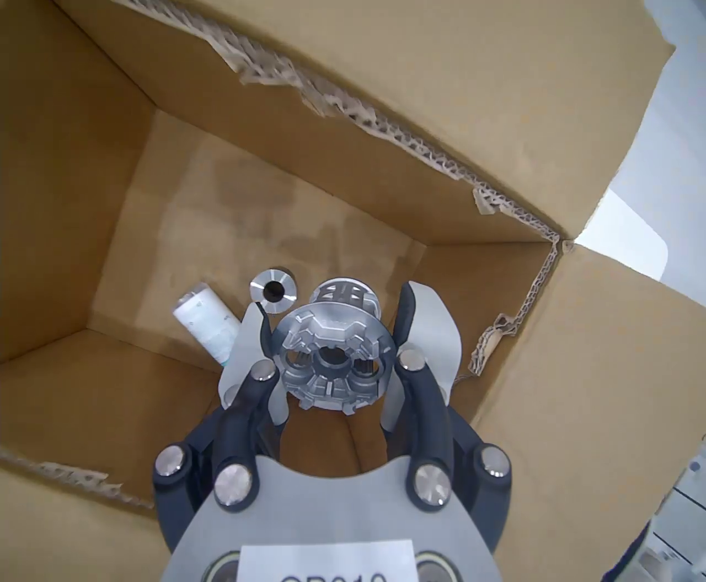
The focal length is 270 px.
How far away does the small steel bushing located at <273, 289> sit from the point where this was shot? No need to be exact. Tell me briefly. It's about 24 cm away.
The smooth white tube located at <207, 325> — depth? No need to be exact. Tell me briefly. Its depth is about 24 cm.
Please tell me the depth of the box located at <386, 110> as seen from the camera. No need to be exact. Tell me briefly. It's 12 cm away.
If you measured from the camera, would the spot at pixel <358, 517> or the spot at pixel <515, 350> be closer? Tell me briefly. That's the spot at pixel <358, 517>.
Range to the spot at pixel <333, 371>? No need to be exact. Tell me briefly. Roughly 11 cm from the viewpoint.
